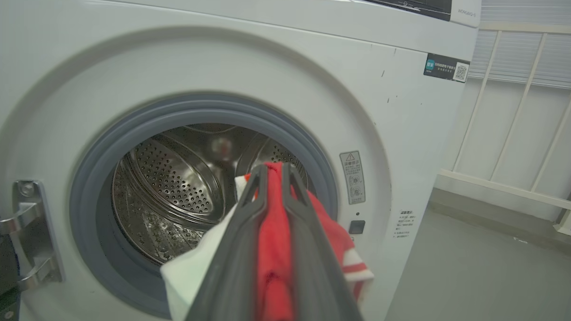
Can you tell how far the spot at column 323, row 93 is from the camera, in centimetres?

The spot at column 323, row 93 sits about 26.8 cm away.

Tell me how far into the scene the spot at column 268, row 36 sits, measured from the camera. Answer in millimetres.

Maybe 223 mm.

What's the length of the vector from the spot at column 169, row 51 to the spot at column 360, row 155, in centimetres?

It's about 25.1 cm.

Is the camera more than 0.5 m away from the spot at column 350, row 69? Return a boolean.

false

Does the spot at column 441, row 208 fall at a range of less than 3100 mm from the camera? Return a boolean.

true

